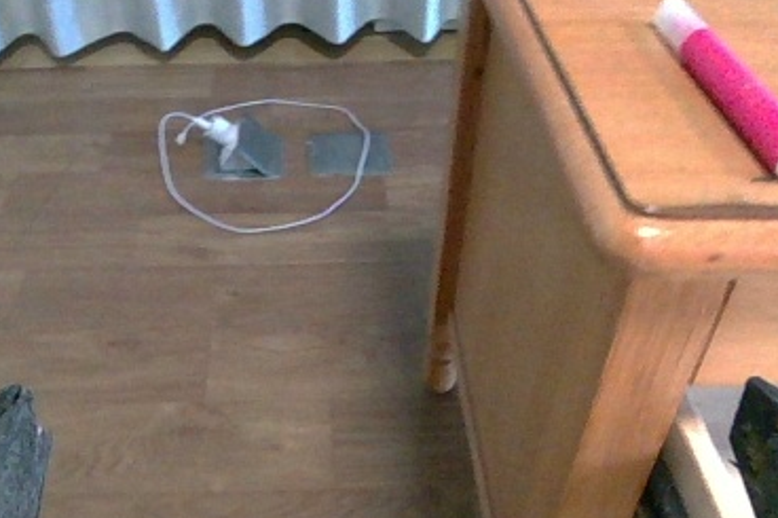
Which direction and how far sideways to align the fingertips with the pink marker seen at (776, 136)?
right 16.1cm

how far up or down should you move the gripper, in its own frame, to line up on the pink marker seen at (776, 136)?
down 4.6cm

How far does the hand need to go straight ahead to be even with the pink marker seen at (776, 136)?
19.9cm

